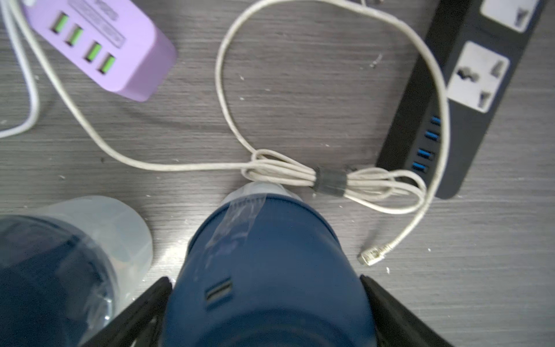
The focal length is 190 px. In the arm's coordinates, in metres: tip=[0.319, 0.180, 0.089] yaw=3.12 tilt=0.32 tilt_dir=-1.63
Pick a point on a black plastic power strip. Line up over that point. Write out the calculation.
Black plastic power strip: at (461, 24)
Spot straight below the gripper: (267, 223)
Gap right in the picture ≈ 0.123 m
Gap up in the picture ≈ 0.136 m
Picture right, in the arm's axes = (cos(yaw), sin(yaw)) = (cos(3.12), sin(3.12)) = (-1.000, 0.022)
Picture up, in the arm's axes = (-sin(yaw), cos(yaw)) = (-0.022, -1.000)
Move = gap right × picture right + gap up × picture up = 0.123 × (-1.000, 0.022) + 0.136 × (-0.022, -1.000) = (-0.126, -0.133) m
Goal = tip + move = (0.319, 0.180) + (-0.126, -0.133) = (0.193, 0.047) m
Distance to move = √((-0.126)² + (-0.133)²) = 0.183 m
Lined up before moving (within 0.02 m)? 0.183 ≥ 0.02, so no
